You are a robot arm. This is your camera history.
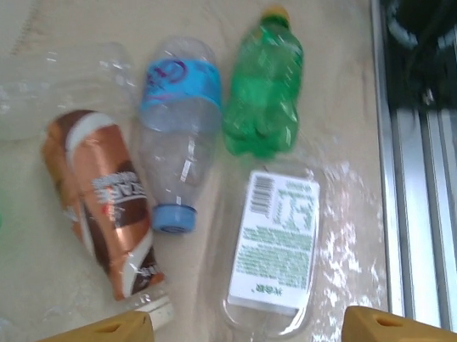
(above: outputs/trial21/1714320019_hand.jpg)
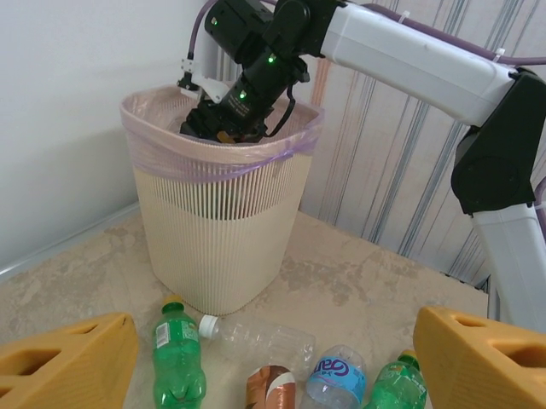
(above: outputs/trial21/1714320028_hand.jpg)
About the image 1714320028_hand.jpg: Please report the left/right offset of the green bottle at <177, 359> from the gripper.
Estimate: 5 inches to the left.

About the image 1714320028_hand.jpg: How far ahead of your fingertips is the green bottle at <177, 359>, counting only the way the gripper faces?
Around 8 inches forward.

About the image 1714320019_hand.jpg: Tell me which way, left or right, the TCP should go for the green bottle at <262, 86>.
From what I can see, right.

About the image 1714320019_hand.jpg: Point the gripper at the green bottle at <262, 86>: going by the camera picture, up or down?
Camera frame says up.

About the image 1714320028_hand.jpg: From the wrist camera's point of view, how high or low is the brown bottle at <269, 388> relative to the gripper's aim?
It's 11 inches down.

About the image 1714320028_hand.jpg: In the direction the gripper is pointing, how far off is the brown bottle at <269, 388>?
Approximately 7 inches.

